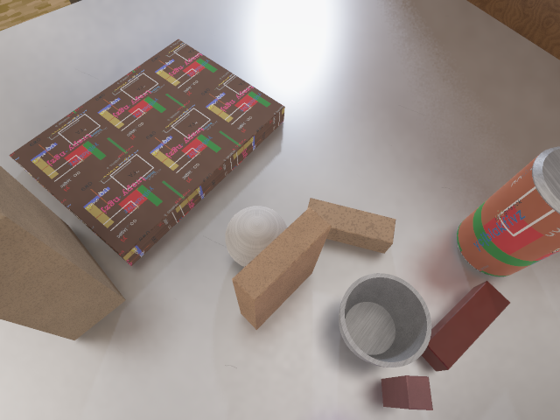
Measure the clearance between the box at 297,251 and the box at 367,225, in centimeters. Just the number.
3
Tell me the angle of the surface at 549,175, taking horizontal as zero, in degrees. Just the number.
0
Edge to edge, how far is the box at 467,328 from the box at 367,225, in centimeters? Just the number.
8
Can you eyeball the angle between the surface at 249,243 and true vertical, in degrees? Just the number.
55
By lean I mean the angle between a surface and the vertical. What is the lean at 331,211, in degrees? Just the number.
90
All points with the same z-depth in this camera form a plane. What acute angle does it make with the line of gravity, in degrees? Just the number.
63
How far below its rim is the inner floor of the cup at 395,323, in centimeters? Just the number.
5
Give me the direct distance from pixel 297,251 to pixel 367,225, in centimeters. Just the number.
12
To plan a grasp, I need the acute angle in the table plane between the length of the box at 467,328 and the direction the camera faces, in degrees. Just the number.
46
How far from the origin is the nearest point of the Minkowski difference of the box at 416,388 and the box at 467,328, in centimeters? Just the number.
3
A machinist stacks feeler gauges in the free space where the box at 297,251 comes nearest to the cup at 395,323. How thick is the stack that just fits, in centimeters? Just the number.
3
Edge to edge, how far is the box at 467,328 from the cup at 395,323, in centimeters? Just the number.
1
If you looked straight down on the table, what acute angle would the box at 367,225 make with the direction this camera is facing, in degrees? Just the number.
80
